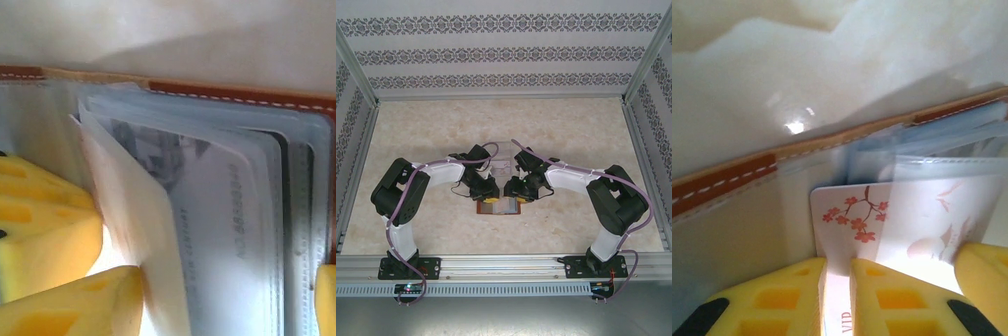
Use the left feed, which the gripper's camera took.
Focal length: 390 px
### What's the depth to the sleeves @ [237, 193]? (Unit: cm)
8.4 cm.

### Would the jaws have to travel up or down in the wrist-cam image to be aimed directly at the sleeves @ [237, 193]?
Up.

